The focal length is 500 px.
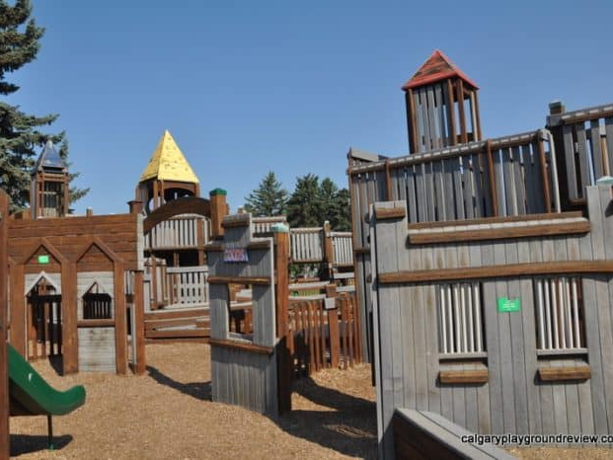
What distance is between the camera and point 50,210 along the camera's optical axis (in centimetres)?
1954

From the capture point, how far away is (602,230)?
5499 mm

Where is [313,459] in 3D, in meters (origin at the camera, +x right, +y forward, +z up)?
(0.08, 5.79, -2.67)

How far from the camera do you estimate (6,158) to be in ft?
71.5

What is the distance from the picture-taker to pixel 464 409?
5.50 metres

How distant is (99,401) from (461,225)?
7146 mm

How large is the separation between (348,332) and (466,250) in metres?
6.22

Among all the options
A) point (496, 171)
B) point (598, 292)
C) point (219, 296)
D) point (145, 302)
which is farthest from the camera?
point (145, 302)

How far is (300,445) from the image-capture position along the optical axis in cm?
629

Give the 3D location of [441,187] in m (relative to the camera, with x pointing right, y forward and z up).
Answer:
(2.22, 8.24, 0.71)

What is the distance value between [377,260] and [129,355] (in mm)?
8758

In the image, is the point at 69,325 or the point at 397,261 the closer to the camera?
the point at 397,261

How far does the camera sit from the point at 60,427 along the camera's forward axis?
753cm

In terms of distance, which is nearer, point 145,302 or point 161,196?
point 145,302

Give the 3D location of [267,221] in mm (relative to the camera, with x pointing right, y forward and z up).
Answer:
(-1743, 21906, 370)

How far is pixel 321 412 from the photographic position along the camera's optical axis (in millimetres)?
8038

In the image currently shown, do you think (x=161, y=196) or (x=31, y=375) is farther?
(x=161, y=196)

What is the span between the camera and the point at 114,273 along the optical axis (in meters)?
11.4

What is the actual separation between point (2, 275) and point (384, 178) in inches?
249

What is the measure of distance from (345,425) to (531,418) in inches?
103

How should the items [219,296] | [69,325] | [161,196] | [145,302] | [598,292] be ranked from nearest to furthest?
[598,292]
[219,296]
[69,325]
[145,302]
[161,196]

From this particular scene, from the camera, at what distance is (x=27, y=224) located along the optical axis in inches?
472

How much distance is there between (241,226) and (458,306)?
163 inches
